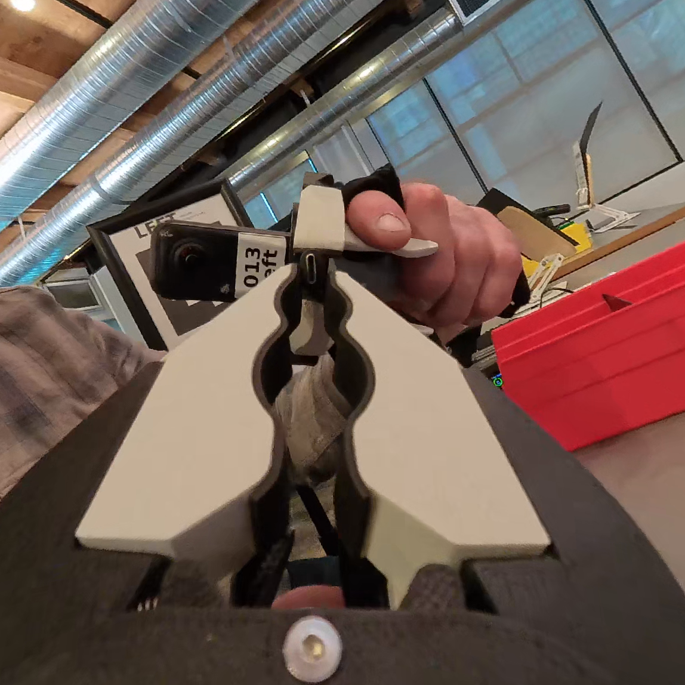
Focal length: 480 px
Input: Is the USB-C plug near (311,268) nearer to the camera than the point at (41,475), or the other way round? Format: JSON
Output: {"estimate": "point at (41,475)"}
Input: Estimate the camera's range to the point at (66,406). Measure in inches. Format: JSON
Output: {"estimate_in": 15.3}
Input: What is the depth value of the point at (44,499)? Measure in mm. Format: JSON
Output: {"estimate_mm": 67}
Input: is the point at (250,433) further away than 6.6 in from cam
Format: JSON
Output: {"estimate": false}
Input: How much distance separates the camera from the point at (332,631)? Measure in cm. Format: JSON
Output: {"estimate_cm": 5.3}
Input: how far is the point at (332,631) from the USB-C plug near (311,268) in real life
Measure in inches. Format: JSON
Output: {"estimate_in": 4.2}
